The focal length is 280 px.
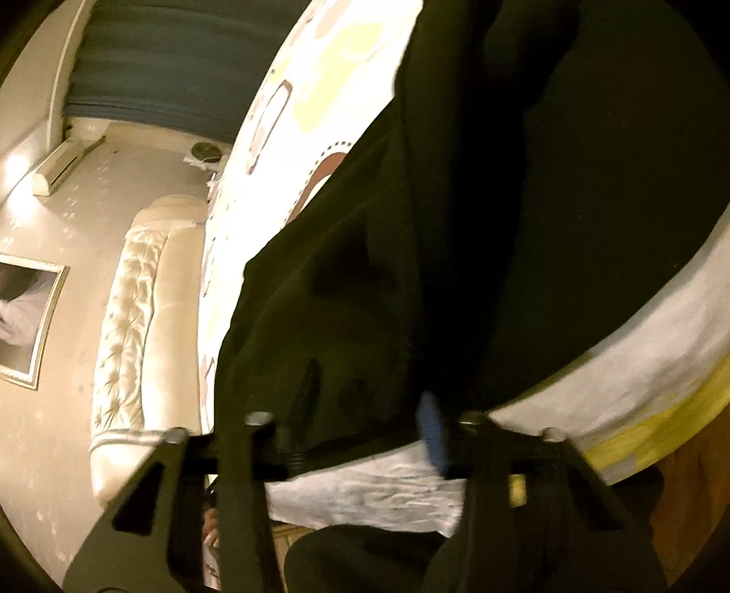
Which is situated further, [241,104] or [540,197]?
[241,104]

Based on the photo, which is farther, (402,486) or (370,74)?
(370,74)

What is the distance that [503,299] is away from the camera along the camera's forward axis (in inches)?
3.86

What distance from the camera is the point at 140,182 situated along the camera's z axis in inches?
69.96

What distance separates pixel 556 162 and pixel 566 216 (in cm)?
2.3

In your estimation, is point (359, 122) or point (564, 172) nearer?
point (564, 172)

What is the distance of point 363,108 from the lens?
0.21m

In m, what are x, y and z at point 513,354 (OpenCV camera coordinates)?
(0.055, 0.022, 0.092)

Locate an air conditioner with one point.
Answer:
(59, 169)

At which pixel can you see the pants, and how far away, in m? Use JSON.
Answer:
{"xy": [525, 205], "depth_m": 0.093}

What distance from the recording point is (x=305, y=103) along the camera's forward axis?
352 mm

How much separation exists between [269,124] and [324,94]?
333mm

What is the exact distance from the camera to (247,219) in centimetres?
51.5

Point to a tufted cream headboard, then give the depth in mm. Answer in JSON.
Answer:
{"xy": [132, 329], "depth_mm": 993}

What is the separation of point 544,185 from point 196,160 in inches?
112.52

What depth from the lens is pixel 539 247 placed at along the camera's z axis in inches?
3.48

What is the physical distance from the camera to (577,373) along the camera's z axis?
78 millimetres

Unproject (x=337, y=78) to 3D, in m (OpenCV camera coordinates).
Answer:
(-0.034, -0.269, 0.272)

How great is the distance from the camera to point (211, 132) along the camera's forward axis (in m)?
2.27

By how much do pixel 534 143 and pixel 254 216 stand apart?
1.546ft
